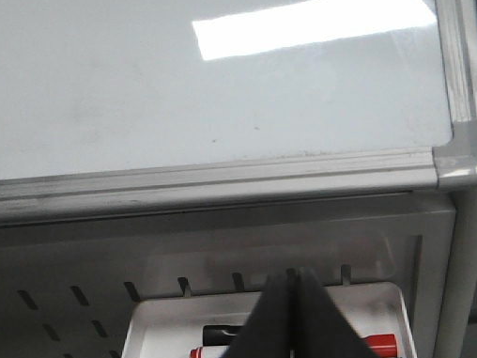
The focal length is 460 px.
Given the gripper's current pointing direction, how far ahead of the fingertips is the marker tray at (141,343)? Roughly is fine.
approximately 19 cm

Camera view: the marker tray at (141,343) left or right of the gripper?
left

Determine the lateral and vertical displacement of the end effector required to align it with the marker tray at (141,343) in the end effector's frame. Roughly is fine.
11 cm left, 16 cm down

